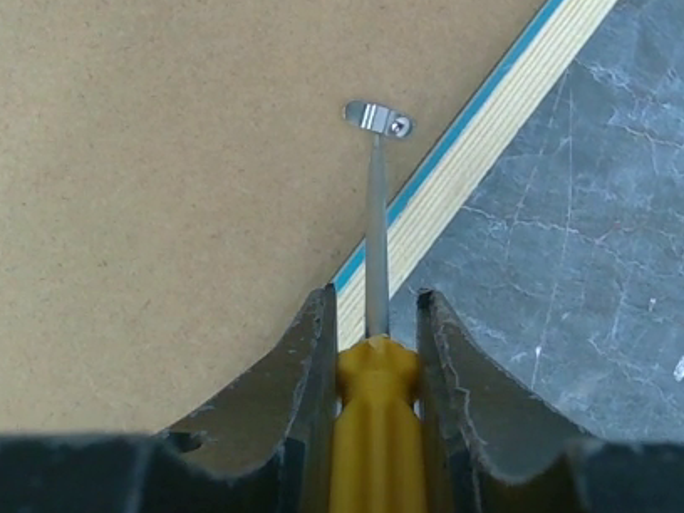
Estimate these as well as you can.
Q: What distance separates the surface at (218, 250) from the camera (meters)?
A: 0.209
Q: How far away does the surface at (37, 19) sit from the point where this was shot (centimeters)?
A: 18.3
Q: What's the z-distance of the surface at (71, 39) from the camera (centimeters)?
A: 18.6
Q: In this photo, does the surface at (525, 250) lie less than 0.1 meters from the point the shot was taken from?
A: no
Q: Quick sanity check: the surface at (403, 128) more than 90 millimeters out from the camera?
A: yes
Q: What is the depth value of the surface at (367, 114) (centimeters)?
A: 21.4
